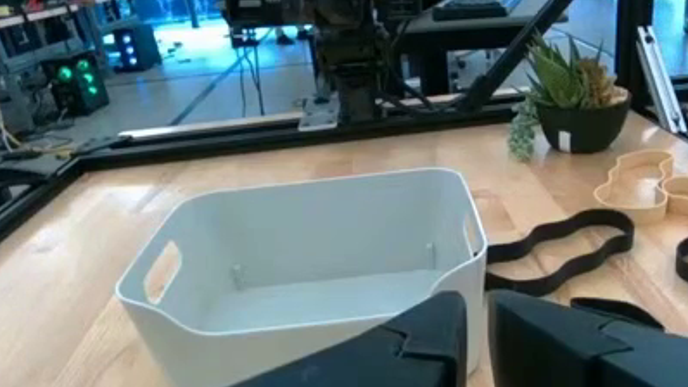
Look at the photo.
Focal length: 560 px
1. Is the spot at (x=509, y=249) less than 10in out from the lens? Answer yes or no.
No.
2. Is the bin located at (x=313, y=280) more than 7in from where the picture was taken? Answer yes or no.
Yes.
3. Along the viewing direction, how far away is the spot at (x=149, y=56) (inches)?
Approximately 183.9in.
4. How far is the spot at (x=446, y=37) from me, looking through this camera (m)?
The spot at (x=446, y=37) sits about 1.157m away.
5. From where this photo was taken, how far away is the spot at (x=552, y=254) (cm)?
I'd estimate 41.0cm.
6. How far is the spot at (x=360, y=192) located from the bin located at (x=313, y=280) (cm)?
Looks like 7.8cm.
